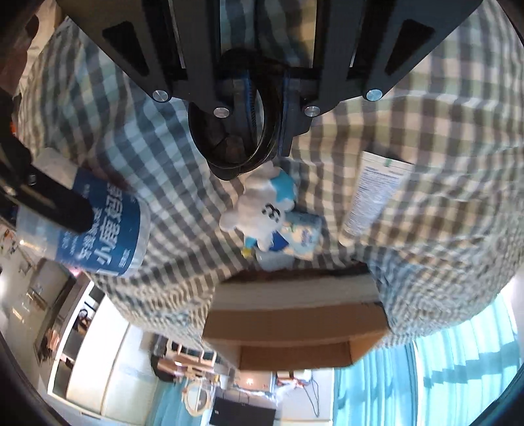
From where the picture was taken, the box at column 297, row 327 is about 7.4in away.
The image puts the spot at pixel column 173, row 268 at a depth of 9.1in.
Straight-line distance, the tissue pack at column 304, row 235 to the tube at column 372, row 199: 3.0in.
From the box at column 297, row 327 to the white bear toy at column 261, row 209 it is 5.5in.
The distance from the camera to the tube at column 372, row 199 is 5.1in.
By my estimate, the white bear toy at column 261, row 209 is 6.1in from the camera.
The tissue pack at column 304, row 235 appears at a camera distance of 7.3in.
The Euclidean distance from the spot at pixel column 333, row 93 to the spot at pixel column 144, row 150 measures 4.9in.
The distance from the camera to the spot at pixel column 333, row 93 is 2.6in.
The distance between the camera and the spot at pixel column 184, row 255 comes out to 9.3in.
